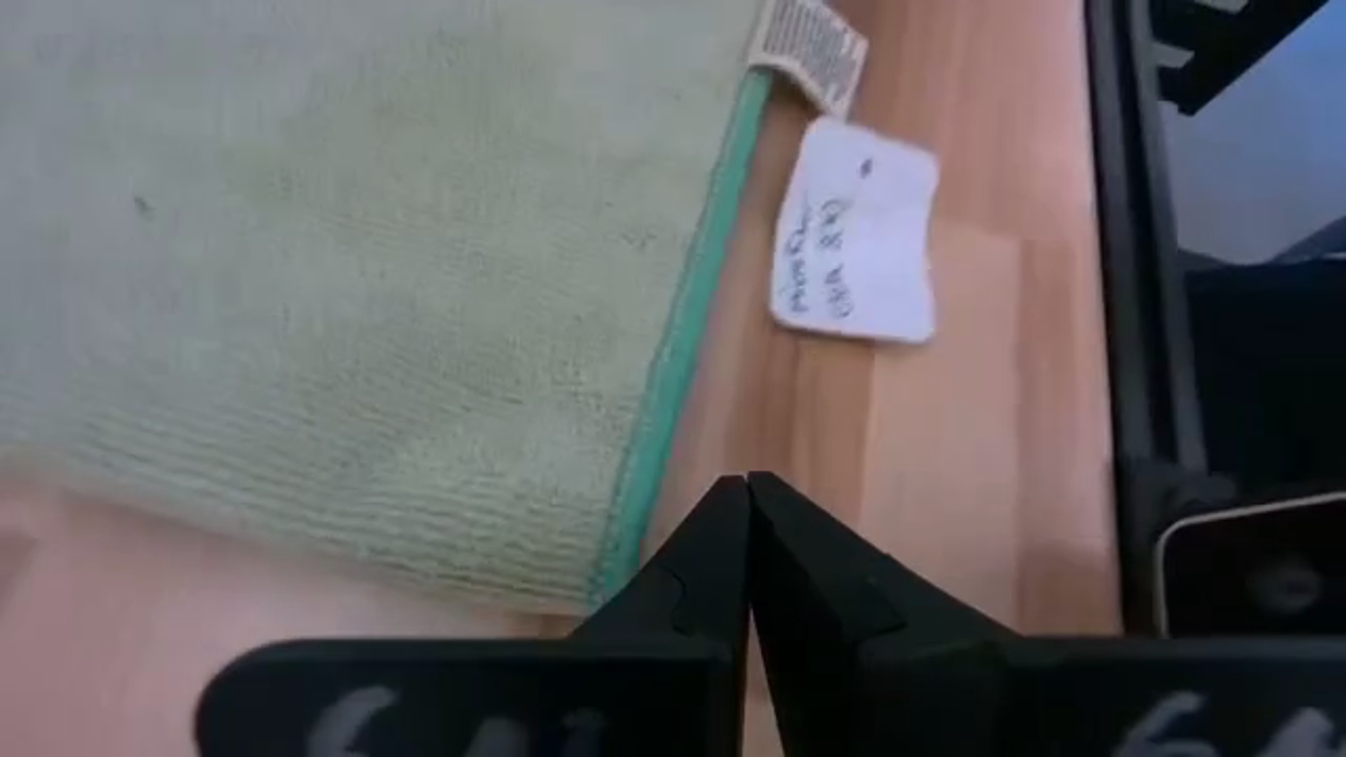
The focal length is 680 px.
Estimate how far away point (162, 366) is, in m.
0.114
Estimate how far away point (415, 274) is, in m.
0.129
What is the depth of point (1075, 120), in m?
0.178
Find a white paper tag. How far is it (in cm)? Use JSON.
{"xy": [852, 228], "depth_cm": 15.0}
